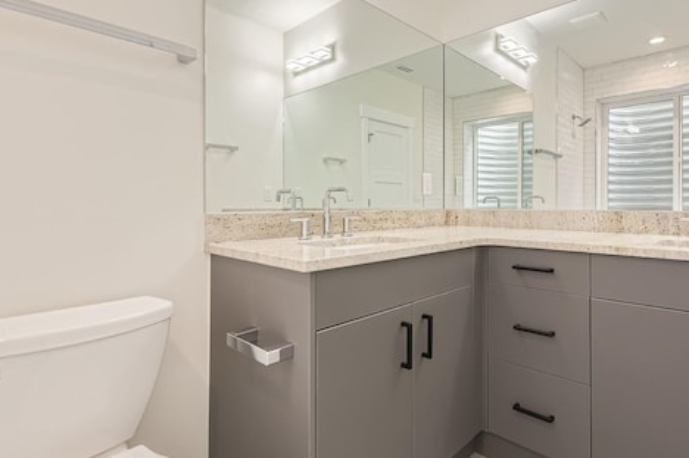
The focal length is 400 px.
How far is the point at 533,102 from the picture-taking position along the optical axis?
80.8 inches

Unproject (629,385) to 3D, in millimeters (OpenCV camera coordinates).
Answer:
(938, 512, 1245)

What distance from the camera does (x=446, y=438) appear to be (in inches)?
58.5

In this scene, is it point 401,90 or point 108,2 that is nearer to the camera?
point 108,2

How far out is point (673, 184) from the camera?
1.58m

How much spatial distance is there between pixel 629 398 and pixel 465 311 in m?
0.60

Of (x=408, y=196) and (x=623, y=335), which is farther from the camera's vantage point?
(x=408, y=196)

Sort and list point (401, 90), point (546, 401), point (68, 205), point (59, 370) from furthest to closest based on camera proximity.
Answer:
1. point (401, 90)
2. point (546, 401)
3. point (68, 205)
4. point (59, 370)

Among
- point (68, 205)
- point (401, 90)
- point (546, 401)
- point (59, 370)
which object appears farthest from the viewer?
point (401, 90)

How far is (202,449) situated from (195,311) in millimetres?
485

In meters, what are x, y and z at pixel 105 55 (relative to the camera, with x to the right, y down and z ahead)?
(-0.69, -0.51, 1.24)

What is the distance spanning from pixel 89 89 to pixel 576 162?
6.53ft

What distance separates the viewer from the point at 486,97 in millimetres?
2284

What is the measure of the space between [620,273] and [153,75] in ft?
5.39

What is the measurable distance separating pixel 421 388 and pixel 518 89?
168cm

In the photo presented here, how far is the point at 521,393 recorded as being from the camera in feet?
5.01

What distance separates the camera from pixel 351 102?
198cm

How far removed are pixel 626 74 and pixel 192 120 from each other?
1887 millimetres

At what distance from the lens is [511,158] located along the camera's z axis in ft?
7.16

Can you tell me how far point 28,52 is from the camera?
1.13m

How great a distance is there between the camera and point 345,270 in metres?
1.14

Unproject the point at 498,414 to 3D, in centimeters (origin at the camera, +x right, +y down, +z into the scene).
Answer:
(63, 74, 160)
